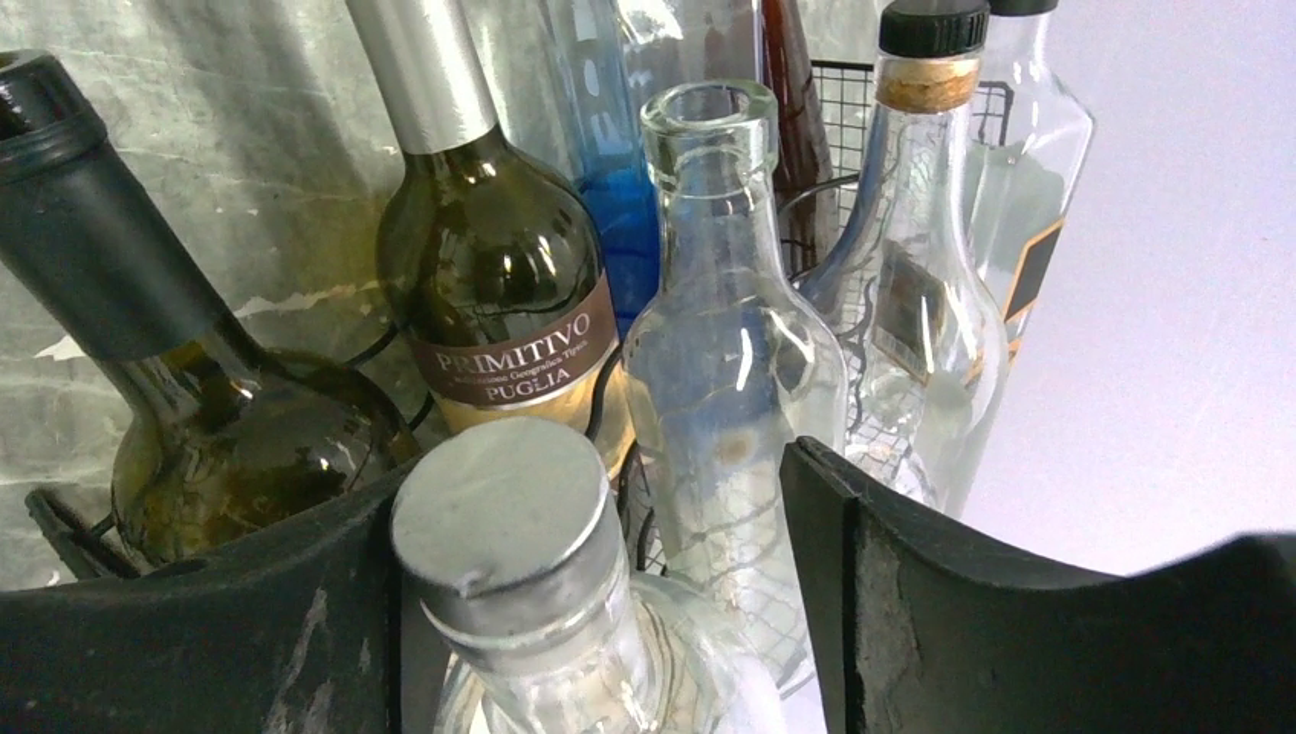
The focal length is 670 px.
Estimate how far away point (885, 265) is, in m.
0.22
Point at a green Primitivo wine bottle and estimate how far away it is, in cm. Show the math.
Location: (491, 292)
Opposite edges: (382, 225), (579, 202)
Size in pixels = √((579 − 382)² + (225 − 202)²) = 198 px
True size ≈ 6.0 cm
Depth = focal length × true size ÷ size in pixels = 670 × 6.0 ÷ 198 = 20.3 cm
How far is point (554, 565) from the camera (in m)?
0.09
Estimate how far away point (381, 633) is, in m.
0.09
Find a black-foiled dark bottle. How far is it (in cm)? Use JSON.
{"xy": [168, 338], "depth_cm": 14.8}
